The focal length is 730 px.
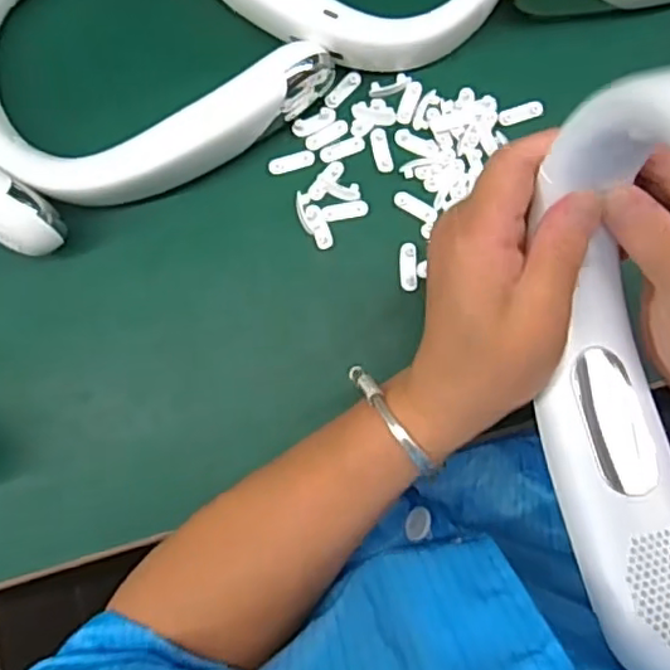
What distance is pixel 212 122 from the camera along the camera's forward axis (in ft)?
1.316

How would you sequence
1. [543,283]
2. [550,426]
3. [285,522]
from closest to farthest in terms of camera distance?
[543,283] < [550,426] < [285,522]

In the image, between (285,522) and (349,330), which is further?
(349,330)

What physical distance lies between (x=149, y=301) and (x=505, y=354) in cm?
24.3

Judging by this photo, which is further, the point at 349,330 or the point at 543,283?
the point at 349,330

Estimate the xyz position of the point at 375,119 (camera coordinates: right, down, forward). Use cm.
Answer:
(2.5, -13.4, 44.0)

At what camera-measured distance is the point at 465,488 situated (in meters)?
0.489

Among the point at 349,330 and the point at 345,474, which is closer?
the point at 345,474

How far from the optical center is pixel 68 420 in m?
0.445

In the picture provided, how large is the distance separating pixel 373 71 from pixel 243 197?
11.3 cm

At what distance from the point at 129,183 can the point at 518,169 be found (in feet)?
0.753

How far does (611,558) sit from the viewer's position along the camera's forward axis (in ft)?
0.946

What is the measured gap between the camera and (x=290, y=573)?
1.137ft

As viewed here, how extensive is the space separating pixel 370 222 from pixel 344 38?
10.9 cm

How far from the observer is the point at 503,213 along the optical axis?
276mm

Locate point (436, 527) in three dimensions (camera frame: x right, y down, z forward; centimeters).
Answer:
(6.0, 11.1, 44.0)

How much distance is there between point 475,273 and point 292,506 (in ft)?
0.464

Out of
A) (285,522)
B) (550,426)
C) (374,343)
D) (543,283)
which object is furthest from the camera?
(374,343)

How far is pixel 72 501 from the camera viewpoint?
44.9cm

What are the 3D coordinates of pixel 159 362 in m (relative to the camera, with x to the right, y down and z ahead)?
(-0.102, 0.014, 0.444)

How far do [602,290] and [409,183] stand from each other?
165 millimetres

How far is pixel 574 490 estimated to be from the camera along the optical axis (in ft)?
0.991

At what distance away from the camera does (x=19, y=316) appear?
0.446m
